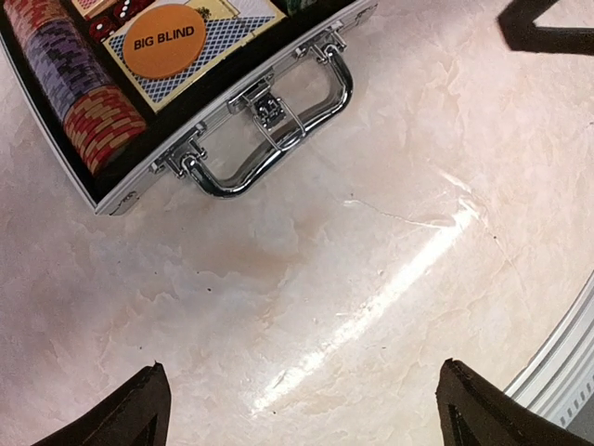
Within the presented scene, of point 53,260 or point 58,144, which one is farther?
point 53,260

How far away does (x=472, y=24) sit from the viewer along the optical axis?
19.4 cm

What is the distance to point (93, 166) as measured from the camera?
137mm

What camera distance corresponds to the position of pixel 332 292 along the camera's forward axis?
0.19 m

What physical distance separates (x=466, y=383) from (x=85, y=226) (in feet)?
0.69

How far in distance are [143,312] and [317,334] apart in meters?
0.11

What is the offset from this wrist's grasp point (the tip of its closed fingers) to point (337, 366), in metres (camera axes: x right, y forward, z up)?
(0.023, 0.096, -0.038)

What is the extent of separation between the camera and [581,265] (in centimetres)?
20.7

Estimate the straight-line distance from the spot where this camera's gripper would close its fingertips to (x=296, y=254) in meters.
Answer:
0.10

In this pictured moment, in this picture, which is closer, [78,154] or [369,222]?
[78,154]

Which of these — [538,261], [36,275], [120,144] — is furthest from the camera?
[538,261]

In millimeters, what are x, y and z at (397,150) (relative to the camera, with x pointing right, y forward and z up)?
(61, 190, 44)

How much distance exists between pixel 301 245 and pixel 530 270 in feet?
0.57

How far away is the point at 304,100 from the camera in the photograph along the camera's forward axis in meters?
0.18

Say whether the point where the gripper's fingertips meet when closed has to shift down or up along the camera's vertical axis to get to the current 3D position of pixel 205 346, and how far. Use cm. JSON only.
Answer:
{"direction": "down", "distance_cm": 2.3}

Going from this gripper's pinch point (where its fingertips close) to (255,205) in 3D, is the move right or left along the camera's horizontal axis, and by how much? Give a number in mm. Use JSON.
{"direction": "left", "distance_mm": 25}

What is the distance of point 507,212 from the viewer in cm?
19.8

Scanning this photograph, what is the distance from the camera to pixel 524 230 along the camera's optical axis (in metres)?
0.20

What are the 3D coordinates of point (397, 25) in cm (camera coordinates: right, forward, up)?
(6.8, 18.9, 13.5)

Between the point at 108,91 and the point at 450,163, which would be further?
the point at 450,163

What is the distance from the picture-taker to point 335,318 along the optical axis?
0.19 meters

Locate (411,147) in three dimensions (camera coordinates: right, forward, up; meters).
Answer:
(0.070, 0.191, 0.047)

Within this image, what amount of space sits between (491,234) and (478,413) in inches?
6.36

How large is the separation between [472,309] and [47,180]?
299 millimetres

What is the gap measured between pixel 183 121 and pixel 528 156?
0.23 meters

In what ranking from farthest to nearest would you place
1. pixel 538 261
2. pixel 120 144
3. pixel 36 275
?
pixel 538 261 → pixel 36 275 → pixel 120 144

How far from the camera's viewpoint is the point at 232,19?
155 mm
